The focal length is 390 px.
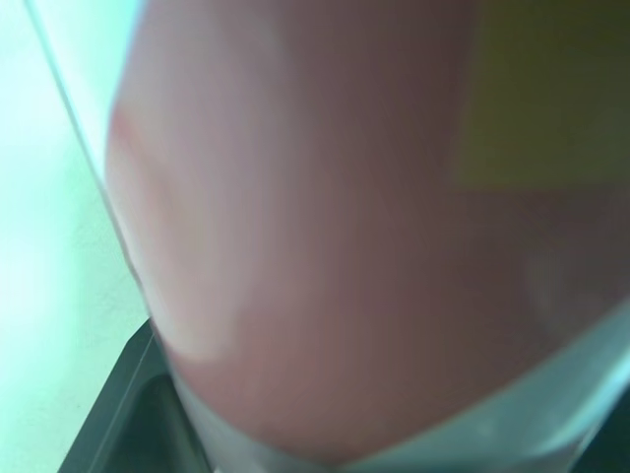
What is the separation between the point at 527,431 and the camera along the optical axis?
90mm

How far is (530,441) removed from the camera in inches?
3.43

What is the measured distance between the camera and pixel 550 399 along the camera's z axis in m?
0.104

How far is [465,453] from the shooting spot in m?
0.089

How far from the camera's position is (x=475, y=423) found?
0.327 feet

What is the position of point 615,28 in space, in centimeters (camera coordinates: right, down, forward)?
(9.8, -6.7, 12.6)

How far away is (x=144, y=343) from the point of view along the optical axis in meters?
0.071

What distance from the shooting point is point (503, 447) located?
0.089m

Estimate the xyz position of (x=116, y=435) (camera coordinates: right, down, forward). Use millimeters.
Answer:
(-30, 30, 56)

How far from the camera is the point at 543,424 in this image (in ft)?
0.298

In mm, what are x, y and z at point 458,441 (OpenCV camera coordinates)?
(34, 51, 94)

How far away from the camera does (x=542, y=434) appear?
87mm
